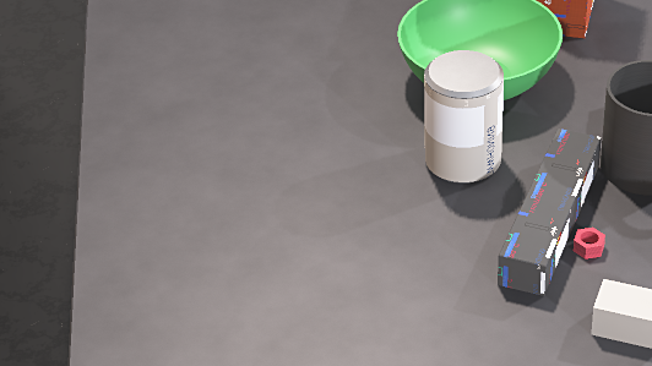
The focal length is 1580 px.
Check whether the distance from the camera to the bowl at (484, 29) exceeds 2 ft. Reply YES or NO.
YES
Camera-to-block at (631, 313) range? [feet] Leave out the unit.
4.3
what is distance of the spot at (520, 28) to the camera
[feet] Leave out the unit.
5.4
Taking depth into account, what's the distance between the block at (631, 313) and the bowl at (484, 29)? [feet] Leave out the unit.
1.5
